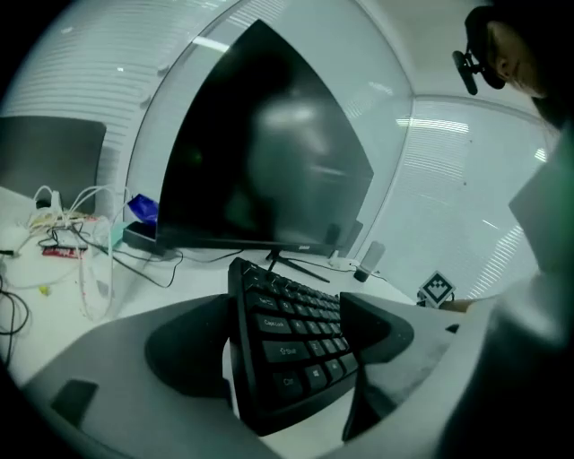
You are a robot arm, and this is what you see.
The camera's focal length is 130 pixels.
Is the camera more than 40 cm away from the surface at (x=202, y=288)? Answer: No
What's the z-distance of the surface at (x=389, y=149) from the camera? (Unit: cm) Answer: 66.9 cm
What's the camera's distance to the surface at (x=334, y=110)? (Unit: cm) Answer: 22.2 cm
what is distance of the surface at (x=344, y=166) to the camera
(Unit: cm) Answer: 32.6 cm
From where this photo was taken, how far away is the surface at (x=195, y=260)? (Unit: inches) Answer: 11.0 in
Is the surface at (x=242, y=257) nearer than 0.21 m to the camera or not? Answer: No
